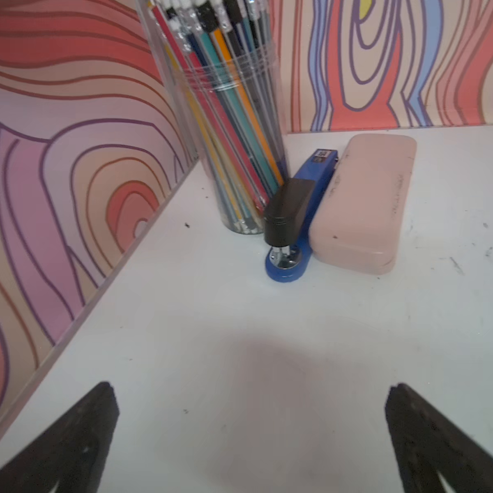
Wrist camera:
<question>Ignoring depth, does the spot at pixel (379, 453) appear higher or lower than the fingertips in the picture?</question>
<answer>The spot at pixel (379, 453) is lower in the picture.</answer>
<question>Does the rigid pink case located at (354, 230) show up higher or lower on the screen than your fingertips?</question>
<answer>In the picture, the rigid pink case located at (354, 230) appears higher than the fingertips.</answer>
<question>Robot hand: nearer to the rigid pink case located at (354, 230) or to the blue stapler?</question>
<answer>My pick is the blue stapler.</answer>
